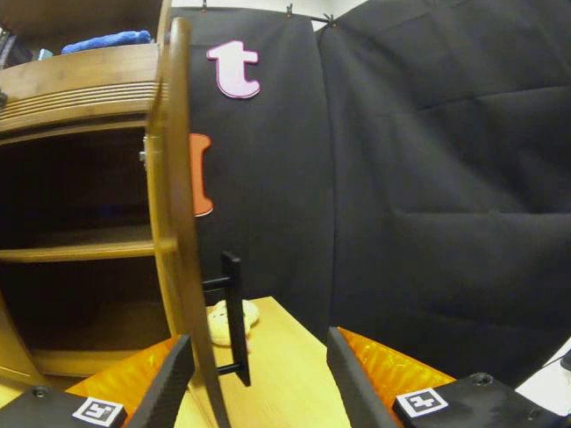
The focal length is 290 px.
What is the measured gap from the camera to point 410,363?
94mm

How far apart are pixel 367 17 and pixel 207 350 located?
1366mm

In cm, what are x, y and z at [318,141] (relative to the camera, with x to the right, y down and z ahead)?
(14.4, -34.2, 113.5)

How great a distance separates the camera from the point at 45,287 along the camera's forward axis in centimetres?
62.6

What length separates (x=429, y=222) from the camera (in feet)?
2.747

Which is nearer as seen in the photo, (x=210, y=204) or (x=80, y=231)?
(x=80, y=231)

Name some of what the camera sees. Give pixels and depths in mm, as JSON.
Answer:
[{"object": "light wooden table", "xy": [284, 403], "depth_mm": 462}, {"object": "blue cloth", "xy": [107, 41], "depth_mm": 340}]

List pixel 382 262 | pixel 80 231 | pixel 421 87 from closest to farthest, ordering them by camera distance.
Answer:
pixel 80 231
pixel 421 87
pixel 382 262

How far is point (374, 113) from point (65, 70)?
3.324ft

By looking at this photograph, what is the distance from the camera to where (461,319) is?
70.9 cm

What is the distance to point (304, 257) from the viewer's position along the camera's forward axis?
45.15 inches

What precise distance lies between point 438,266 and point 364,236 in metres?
0.334

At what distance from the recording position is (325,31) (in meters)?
1.122

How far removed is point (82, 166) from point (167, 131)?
691mm

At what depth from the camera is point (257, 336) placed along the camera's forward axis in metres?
0.784

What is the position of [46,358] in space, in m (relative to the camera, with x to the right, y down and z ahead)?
(-0.531, 0.380, 0.379)

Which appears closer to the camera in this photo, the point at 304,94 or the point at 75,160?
the point at 75,160

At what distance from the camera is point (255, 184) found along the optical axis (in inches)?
41.74
